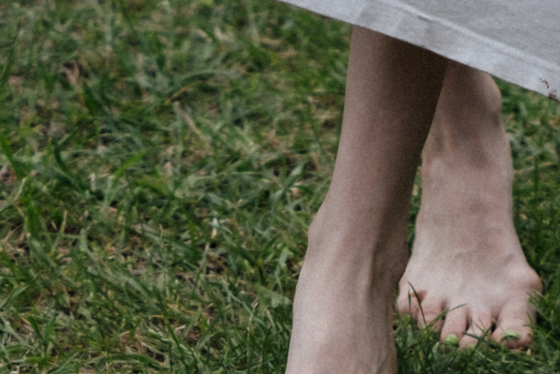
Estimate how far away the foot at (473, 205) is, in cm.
195.6
